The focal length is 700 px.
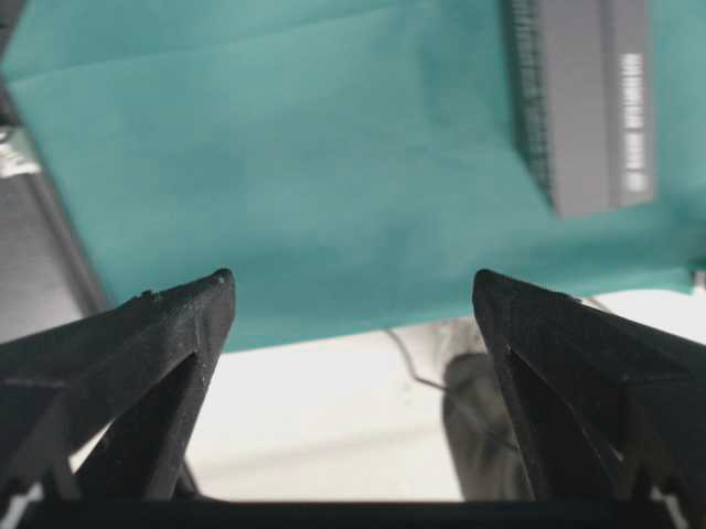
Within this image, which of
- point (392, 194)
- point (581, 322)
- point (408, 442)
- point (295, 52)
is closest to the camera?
point (581, 322)

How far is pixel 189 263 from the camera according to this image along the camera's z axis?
0.473 meters

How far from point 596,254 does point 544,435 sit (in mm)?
383

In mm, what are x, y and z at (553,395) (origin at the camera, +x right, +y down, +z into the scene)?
(40, 26, 133)

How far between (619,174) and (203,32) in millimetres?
237

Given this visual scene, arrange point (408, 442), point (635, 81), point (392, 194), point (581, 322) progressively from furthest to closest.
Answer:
point (408, 442) → point (392, 194) → point (635, 81) → point (581, 322)

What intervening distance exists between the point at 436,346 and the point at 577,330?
49.34 inches

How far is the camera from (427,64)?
411 millimetres

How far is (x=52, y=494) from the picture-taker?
9.0cm

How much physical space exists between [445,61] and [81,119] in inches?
8.54

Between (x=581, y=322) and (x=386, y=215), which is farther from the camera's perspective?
(x=386, y=215)

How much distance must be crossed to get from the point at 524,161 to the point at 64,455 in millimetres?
394

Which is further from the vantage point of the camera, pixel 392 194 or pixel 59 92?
pixel 392 194

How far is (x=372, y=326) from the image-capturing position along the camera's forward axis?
50.9 cm

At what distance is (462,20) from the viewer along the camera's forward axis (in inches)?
15.67

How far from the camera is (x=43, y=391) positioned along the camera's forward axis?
0.307ft

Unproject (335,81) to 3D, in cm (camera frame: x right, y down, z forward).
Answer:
(-0.3, -10.5, 41.2)

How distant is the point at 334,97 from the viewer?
0.417 m

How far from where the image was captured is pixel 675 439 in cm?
8.7

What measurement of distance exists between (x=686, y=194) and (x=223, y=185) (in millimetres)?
306

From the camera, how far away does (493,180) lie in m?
0.453

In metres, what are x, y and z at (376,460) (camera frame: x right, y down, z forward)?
(0.068, 0.391, 1.366)

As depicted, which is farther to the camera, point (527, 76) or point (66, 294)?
point (66, 294)
